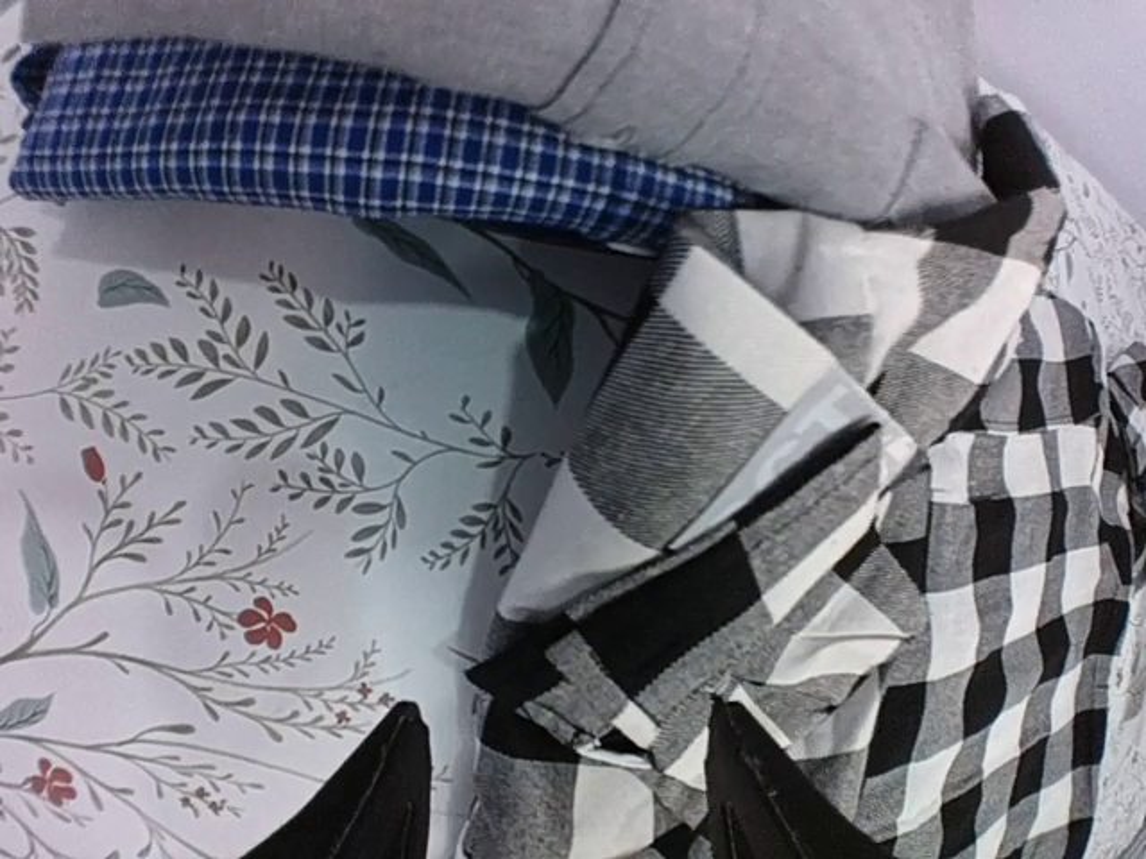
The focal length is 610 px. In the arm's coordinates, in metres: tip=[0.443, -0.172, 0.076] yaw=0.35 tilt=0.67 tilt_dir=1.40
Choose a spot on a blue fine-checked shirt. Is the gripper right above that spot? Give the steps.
Blue fine-checked shirt: pixel (156, 117)
Spot straight below the gripper: (504, 669)
Gap right in the picture ≈ -0.082 m
Gap up in the picture ≈ 0.113 m
Picture right, in the arm's axes = (cos(yaw), sin(yaw)) = (cos(0.35), sin(0.35)) = (0.939, 0.343)
Picture up, in the arm's axes = (-sin(yaw), cos(yaw)) = (-0.343, 0.939)
Move = gap right · picture right + gap up · picture up = -0.082 · (0.939, 0.343) + 0.113 · (-0.343, 0.939) = (-0.116, 0.078) m
New position = tip + move = (0.443, -0.172) + (-0.116, 0.078) = (0.327, -0.094) m
Distance to move = √((-0.116)² + 0.078²) = 0.140 m
Lined up (within 0.02 m)? 0.140 ≥ 0.02, so no
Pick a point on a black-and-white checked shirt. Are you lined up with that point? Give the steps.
Black-and-white checked shirt: pixel (842, 510)
Spot straight below the gripper: (504, 669)
Gap right in the picture ≈ 0.069 m
Gap up in the picture ≈ 0.035 m
Picture right, in the arm's axes = (cos(yaw), sin(yaw)) = (cos(0.35), sin(0.35)) = (0.939, 0.343)
Picture up, in the arm's axes = (-sin(yaw), cos(yaw)) = (-0.343, 0.939)
Move = gap right · picture right + gap up · picture up = 0.069 · (0.939, 0.343) + 0.035 · (-0.343, 0.939) = (0.053, 0.057) m
New position = tip + move = (0.443, -0.172) + (0.053, 0.057) = (0.496, -0.115) m
Distance to move = √(0.053² + 0.057²) = 0.078 m
Lined up (within 0.02 m)? 0.078 ≥ 0.02, so no
